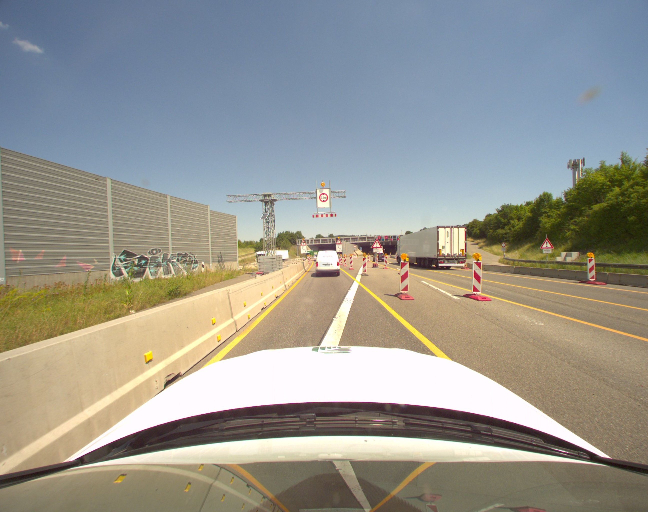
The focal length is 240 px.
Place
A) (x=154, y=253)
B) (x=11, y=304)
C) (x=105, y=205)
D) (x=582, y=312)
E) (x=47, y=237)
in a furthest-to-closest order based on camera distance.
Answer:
(x=154, y=253), (x=105, y=205), (x=47, y=237), (x=11, y=304), (x=582, y=312)

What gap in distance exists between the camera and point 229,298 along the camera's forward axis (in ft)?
16.6

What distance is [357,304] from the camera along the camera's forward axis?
738 centimetres

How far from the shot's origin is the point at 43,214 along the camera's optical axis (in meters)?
10.6

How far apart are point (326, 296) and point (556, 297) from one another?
7939 mm

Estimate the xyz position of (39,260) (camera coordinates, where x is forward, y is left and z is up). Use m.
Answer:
(10.40, 12.42, -0.24)

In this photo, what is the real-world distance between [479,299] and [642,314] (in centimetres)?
341

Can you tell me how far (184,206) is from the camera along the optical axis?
18.5m

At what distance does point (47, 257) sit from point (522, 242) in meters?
73.4

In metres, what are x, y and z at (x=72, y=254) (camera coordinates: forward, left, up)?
(11.55, 12.18, 0.00)

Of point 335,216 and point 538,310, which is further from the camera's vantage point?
point 335,216

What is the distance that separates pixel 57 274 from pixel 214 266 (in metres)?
9.51

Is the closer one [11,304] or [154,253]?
[11,304]

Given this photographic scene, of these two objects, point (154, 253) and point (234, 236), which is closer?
point (154, 253)

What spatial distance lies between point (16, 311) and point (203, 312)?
5.98 metres

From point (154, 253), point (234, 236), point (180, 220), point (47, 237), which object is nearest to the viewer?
point (47, 237)

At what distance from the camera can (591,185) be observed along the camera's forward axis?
99.0ft

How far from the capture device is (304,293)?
9812mm

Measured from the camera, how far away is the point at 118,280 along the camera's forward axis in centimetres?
1323

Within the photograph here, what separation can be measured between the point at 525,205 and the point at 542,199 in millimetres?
21236

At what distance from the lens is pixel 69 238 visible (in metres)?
11.4

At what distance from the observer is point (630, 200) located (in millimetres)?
22320

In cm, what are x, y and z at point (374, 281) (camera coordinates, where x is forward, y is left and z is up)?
(1361, -256, -148)
